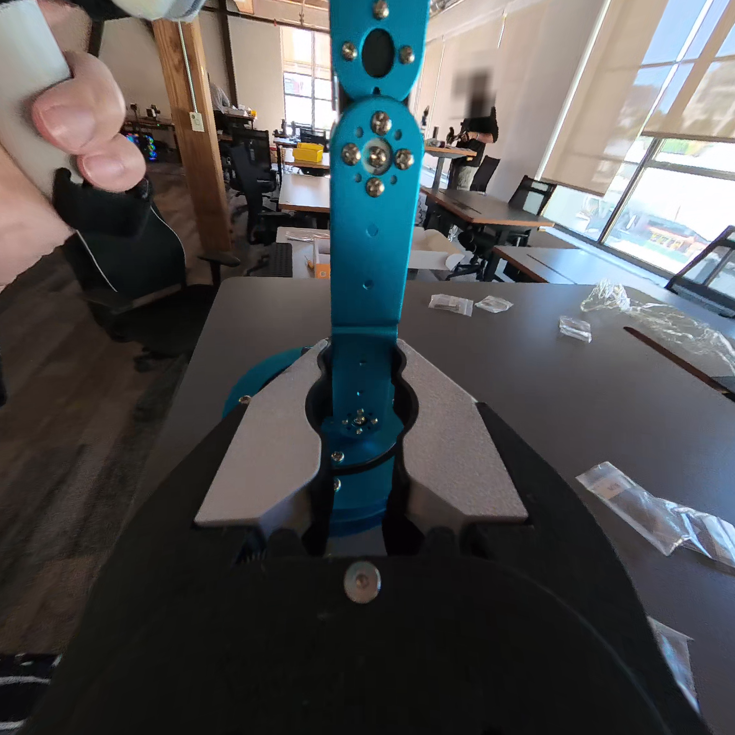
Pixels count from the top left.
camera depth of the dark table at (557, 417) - 297 mm
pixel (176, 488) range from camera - 69 mm
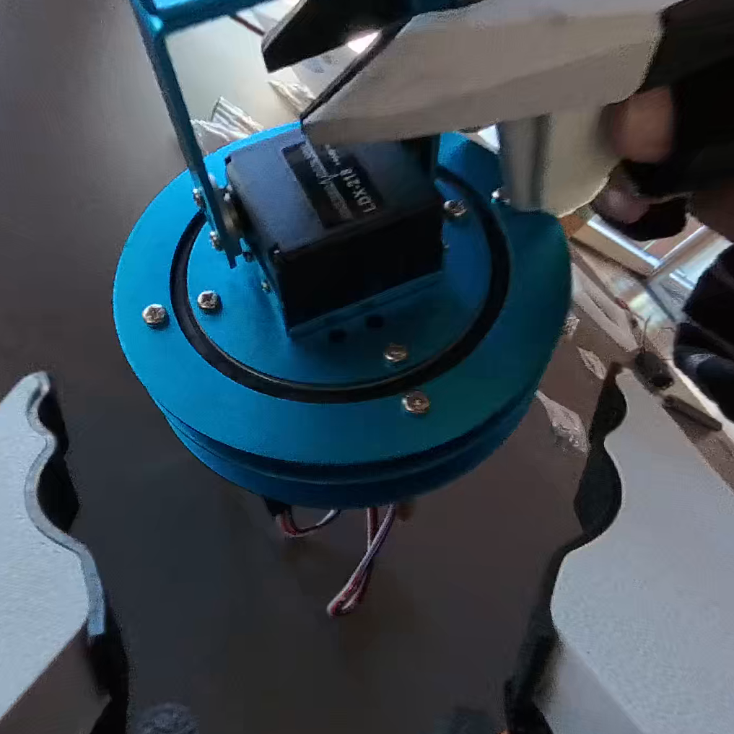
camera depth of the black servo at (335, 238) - 127 mm
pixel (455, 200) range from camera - 165 mm
